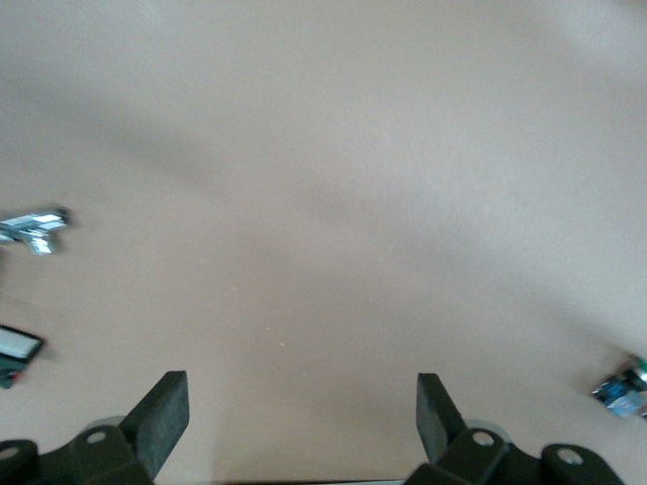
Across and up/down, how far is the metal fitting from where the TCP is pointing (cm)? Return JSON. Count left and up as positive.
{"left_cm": 24, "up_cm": 6}

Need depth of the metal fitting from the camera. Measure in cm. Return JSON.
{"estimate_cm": 34}

